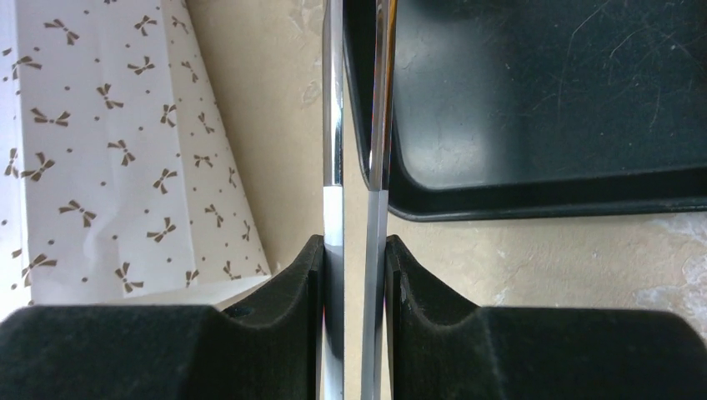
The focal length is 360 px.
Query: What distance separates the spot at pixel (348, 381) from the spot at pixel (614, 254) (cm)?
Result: About 21.5 cm.
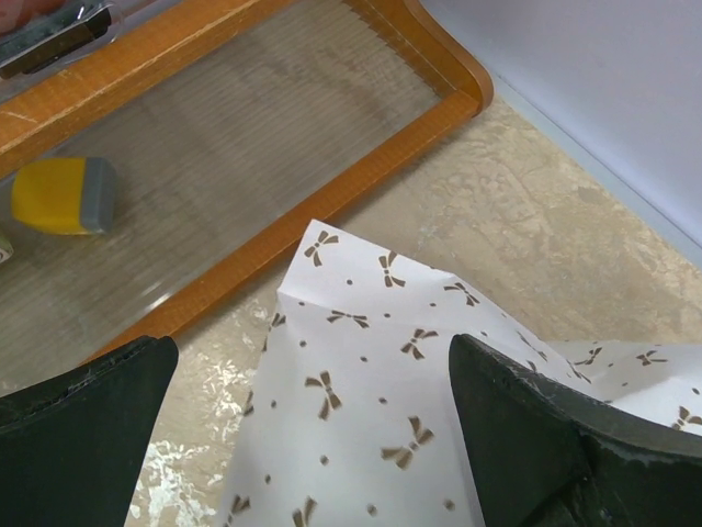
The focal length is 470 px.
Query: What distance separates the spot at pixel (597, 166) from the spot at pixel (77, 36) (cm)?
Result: About 34.8 cm.
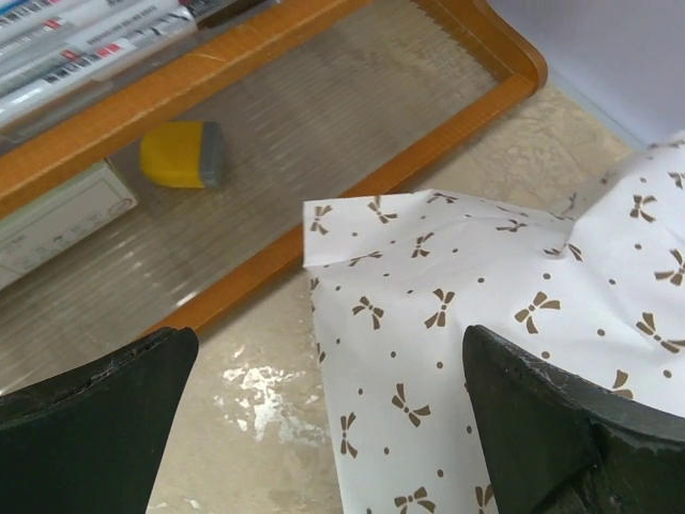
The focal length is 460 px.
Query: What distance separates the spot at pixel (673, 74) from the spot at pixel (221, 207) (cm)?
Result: About 35.4 cm.
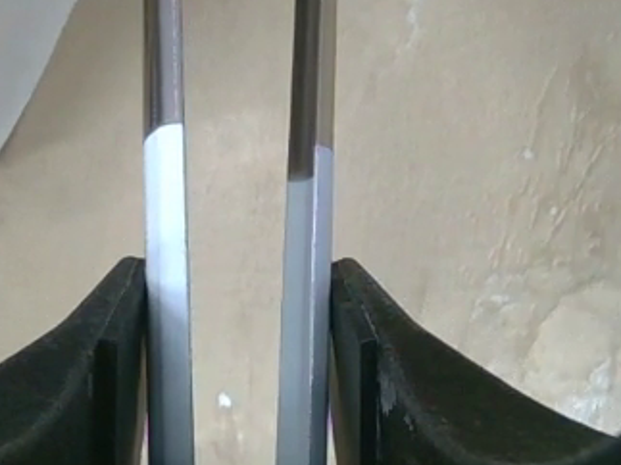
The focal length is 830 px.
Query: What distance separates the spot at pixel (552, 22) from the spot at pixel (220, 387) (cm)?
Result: About 17.7 cm.
